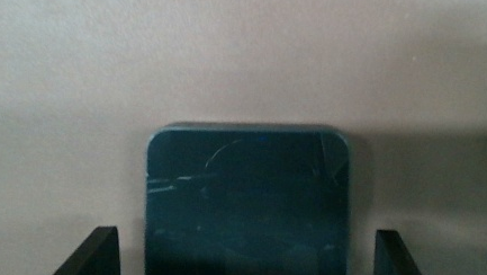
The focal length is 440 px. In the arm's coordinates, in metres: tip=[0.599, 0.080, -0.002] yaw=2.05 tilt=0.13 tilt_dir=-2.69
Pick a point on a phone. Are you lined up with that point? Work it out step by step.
Phone: at (247, 232)
Spot straight below the gripper: (250, 240)
Error right in the image: about -0.001 m
Error up in the image: about 0.007 m
Image right, in the arm's axes = (cos(yaw), sin(yaw)) = (cos(2.05), sin(2.05)) = (-0.461, 0.887)
Image up, in the arm's axes = (-sin(yaw), cos(yaw)) = (-0.887, -0.461)
Move = error right * image right + error up * image up = -0.001 * (-0.461, 0.887) + 0.007 * (-0.887, -0.461) = (-0.006, -0.004) m
New position = tip + move = (0.599, 0.080) + (-0.006, -0.004) = (0.593, 0.076) m
Distance to move = sqrt((-0.006)^2 + (-0.004)^2) = 0.007 m
Lined up (within 0.02 m)? 0.007 < 0.02, so yes
